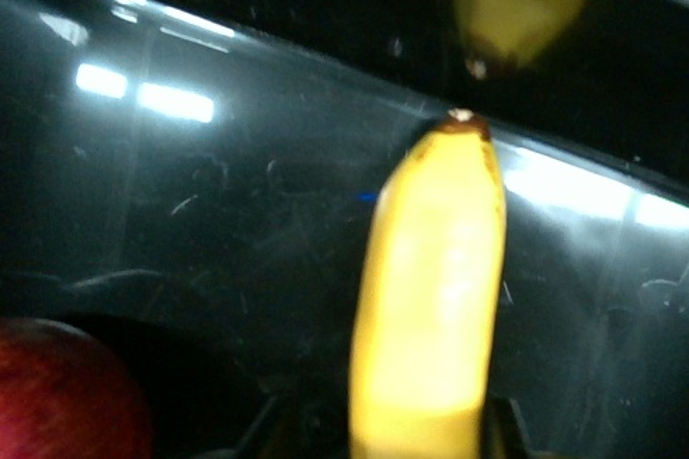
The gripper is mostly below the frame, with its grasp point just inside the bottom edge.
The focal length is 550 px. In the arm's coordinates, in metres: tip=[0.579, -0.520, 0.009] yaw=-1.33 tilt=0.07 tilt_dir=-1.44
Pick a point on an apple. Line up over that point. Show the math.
Apple: at (42, 416)
Where the gripper would land: (391, 443)
Error right in the picture ≈ -0.074 m
Error up in the picture ≈ 0.030 m
Picture right, in the arm's axes = (cos(yaw), sin(yaw)) = (cos(-1.33), sin(-1.33)) = (0.238, -0.971)
Picture up, in the arm's axes = (-sin(yaw), cos(yaw)) = (0.971, 0.238)
Move = error right · picture right + error up · picture up = -0.074 · (0.238, -0.971) + 0.030 · (0.971, 0.238) = (0.012, 0.079) m
Target = tip + move = (0.579, -0.520) + (0.012, 0.079) = (0.591, -0.441) m
Length of the move = √(0.012² + 0.079²) = 0.080 m
Lined up before the move (within 0.02 m)? 0.080 ≥ 0.02, so no
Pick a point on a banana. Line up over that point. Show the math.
Banana: at (428, 316)
Where the gripper would land: (391, 443)
Error right in the picture ≈ 0.009 m
Error up in the picture ≈ 0.046 m
Picture right, in the arm's axes = (cos(yaw), sin(yaw)) = (cos(-1.33), sin(-1.33)) = (0.238, -0.971)
Picture up, in the arm's axes = (-sin(yaw), cos(yaw)) = (0.971, 0.238)
Move = error right · picture right + error up · picture up = 0.009 · (0.238, -0.971) + 0.046 · (0.971, 0.238) = (0.047, 0.002) m
Target = tip + move = (0.579, -0.520) + (0.047, 0.002) = (0.626, -0.518) m
Length of the move = √(0.047² + 0.002²) = 0.047 m
Lined up before the move (within 0.02 m)? 0.047 ≥ 0.02, so no
